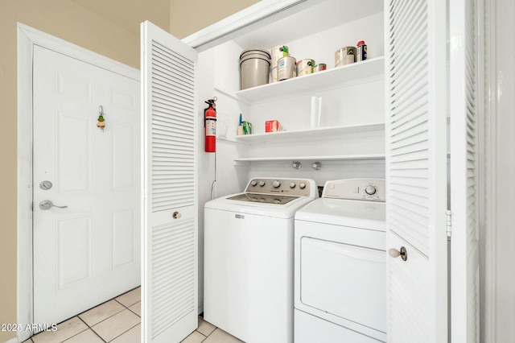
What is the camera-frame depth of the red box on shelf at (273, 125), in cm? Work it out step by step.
Edge pixels: (264, 126), (280, 126)
Actual size across the view ≈ 16.9 cm
Apparent size = 280 - 264 = 16 px
Focal length ≈ 200 px
Depth = focal length · actual size / apparent size = 200 · 16.9 / 16 = 211.2 cm
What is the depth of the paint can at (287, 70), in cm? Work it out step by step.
Edge pixels: (286, 56), (286, 79)
Actual size across the view ≈ 22.5 cm
Apparent size = 79 - 56 = 23 px
Depth = focal length · actual size / apparent size = 200 · 22.5 / 23 = 195.7 cm
